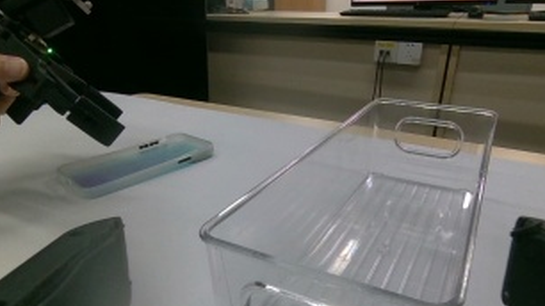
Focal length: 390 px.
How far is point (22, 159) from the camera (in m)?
0.423
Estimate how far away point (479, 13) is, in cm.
142.6
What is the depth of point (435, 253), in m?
0.262
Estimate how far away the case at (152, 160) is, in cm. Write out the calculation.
Actual size ≈ 14.4 cm
Edges: (70, 183), (213, 144)
Size in the image = √((213 - 70)² + (183 - 144)²) = 148 px
Distance = focal length · actual size / size in the image = 390 · 14.4 / 148 = 37.9 cm
